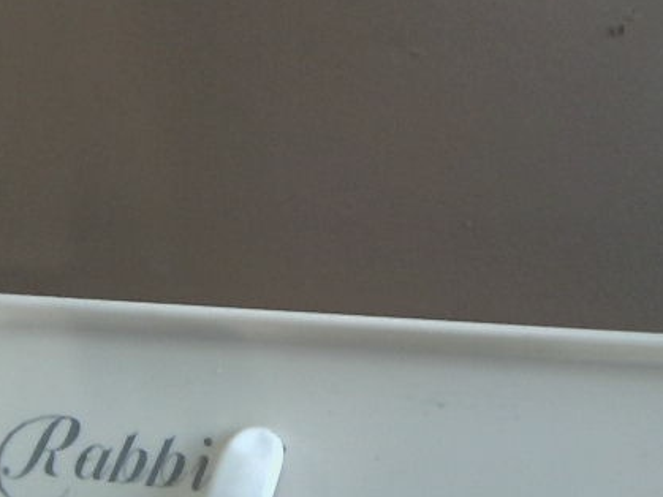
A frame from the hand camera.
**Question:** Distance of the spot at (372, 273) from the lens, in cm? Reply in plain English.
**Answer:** The spot at (372, 273) is at a depth of 20.7 centimetres.

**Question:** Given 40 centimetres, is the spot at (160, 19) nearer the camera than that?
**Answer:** yep

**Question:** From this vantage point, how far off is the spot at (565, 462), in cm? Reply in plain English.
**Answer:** The spot at (565, 462) appears at a camera distance of 19.7 centimetres.

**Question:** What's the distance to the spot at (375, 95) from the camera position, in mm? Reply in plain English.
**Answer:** Looking through the camera, the spot at (375, 95) is about 208 millimetres away.

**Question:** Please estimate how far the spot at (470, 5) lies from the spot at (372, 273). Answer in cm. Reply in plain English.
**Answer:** As the crow flies, the spot at (470, 5) to the spot at (372, 273) is 8.1 centimetres.

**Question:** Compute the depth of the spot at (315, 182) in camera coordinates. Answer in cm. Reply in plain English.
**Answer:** From the viewpoint of this photo, the spot at (315, 182) is 21.0 centimetres away.

